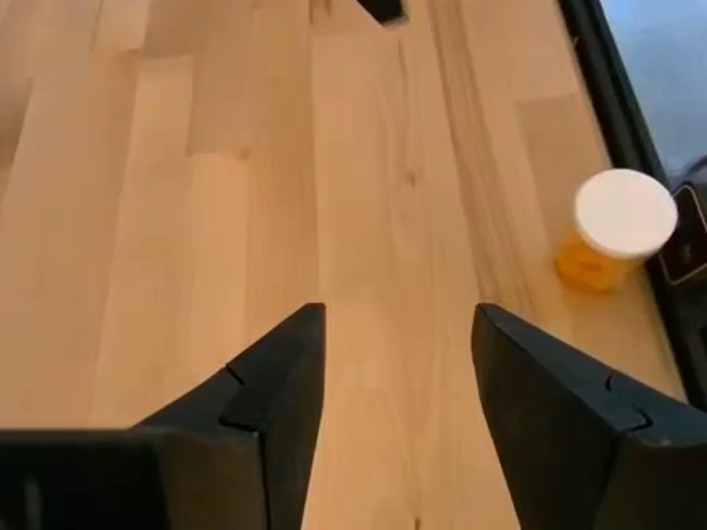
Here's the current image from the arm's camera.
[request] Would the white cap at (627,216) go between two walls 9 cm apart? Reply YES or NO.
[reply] YES
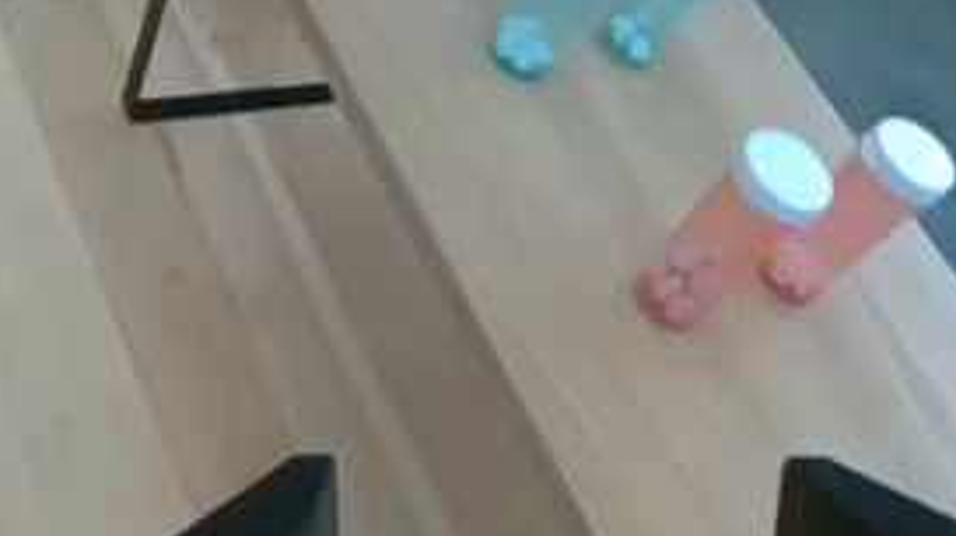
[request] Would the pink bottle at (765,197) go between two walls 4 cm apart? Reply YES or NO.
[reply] YES
